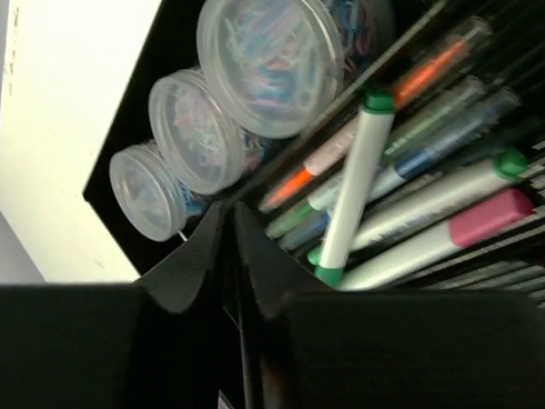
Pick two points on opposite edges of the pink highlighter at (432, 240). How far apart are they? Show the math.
Actual span ≈ 1.3 cm
Edge pixels: (427, 230), (441, 258)
Span in the image = sqrt((441 - 427)^2 + (258 - 230)^2) = 31 px
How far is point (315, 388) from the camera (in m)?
0.030
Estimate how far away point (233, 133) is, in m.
0.190
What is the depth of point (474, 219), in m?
0.169
